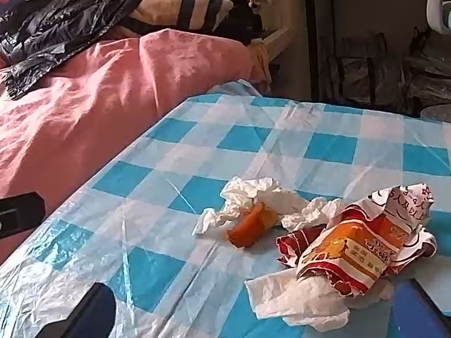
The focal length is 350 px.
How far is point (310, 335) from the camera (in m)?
0.211
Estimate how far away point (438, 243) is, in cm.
25.5
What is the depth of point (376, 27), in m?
1.396
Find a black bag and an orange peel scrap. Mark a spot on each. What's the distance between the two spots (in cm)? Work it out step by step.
Black bag: at (56, 32), depth ≈ 70.5 cm
Orange peel scrap: at (251, 230), depth ≈ 28.0 cm
Offset in the image plane ≈ 65.5 cm
Depth offset = 70.5 − 28.0 = 42.5 cm
Total distance = √(offset in the image plane² + depth offset²) = √(65.5² + 42.5²) = 78.1 cm
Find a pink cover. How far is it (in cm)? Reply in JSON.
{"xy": [40, 128], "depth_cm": 40.0}
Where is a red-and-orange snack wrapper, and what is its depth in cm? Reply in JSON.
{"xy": [358, 245], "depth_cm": 22.9}
